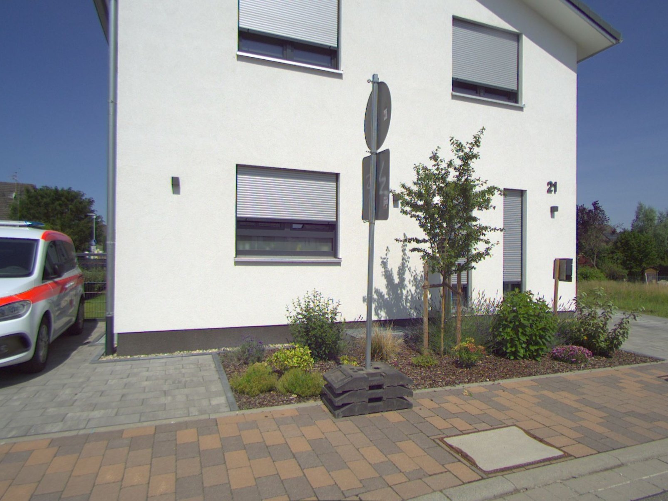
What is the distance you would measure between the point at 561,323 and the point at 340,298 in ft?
12.0

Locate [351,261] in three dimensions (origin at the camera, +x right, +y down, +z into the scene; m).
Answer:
(0.30, 0.17, 6.88)

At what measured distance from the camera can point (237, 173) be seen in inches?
248

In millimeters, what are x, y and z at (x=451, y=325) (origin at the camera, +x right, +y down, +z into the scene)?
(1720, 1046, 5975)

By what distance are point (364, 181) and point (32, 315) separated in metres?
4.04

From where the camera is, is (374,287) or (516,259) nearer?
(374,287)

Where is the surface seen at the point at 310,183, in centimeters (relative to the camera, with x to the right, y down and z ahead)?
(-38, -105, 674)

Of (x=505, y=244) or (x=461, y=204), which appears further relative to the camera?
(x=505, y=244)

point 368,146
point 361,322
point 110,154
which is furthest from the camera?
point 361,322

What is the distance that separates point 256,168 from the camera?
21.0ft

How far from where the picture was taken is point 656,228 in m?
51.7

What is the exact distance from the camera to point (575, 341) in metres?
6.56

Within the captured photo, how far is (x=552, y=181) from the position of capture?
8.57 metres

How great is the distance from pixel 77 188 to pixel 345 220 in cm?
3933

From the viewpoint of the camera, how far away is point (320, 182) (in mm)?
6805

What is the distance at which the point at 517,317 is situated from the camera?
5.71m

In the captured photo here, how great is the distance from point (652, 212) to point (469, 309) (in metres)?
63.3

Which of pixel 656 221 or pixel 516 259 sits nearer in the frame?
pixel 516 259

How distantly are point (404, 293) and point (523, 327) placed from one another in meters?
2.09

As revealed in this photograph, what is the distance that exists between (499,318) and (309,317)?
2.78 metres

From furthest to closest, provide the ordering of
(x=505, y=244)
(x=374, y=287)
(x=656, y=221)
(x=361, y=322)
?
(x=656, y=221) → (x=505, y=244) → (x=374, y=287) → (x=361, y=322)

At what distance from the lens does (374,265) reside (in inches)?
278

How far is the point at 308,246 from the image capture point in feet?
22.8
